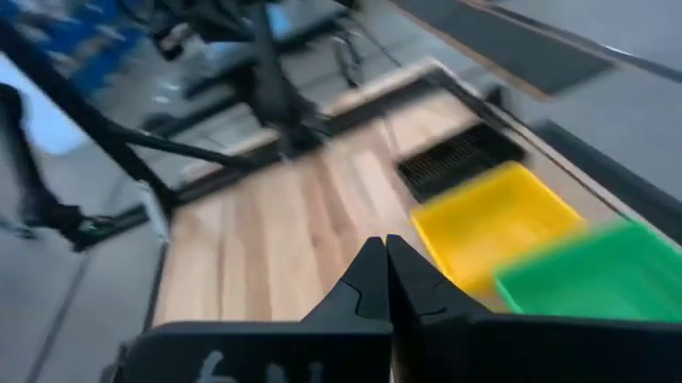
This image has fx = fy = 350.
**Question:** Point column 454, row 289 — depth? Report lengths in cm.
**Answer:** about 7.1 cm

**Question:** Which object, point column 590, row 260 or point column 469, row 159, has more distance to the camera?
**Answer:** point column 469, row 159

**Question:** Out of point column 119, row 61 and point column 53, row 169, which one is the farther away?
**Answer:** point column 119, row 61

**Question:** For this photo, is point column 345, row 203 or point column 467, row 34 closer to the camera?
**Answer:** point column 345, row 203

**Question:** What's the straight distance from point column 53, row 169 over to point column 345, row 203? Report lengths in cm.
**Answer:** about 481.5 cm

